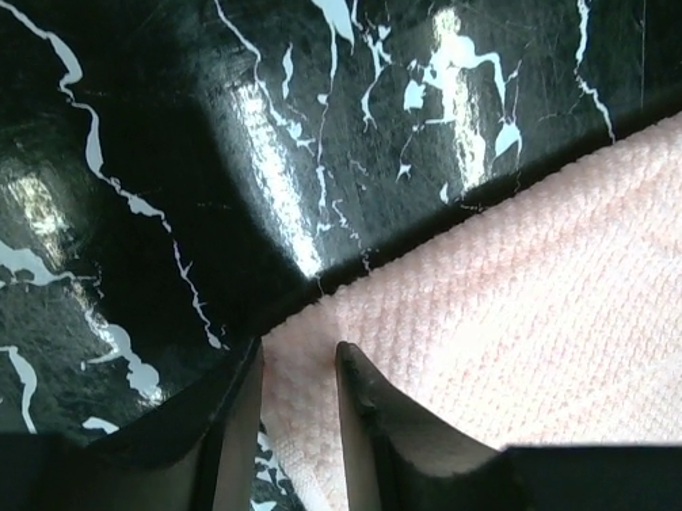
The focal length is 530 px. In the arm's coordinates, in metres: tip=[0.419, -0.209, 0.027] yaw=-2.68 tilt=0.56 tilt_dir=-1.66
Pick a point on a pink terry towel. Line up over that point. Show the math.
Pink terry towel: at (570, 316)
Going straight down, the gripper lands at: (292, 345)
Error right in the image ≈ 0.093 m
Error up in the image ≈ -0.001 m
Image right, in the arm's axes = (cos(yaw), sin(yaw)) = (cos(-2.68), sin(-2.68)) = (-0.895, -0.445)
Image up, in the arm's axes = (-sin(yaw), cos(yaw)) = (0.445, -0.895)
Move = error right × image right + error up × image up = 0.093 × (-0.895, -0.445) + (-0.001) × (0.445, -0.895) = (-0.084, -0.040) m
Goal = tip + move = (0.419, -0.209) + (-0.084, -0.040) = (0.335, -0.249) m
Distance to move = √((-0.084)² + (-0.040)²) = 0.093 m
Already lined up (within 0.02 m)? 0.093 ≥ 0.02, so no
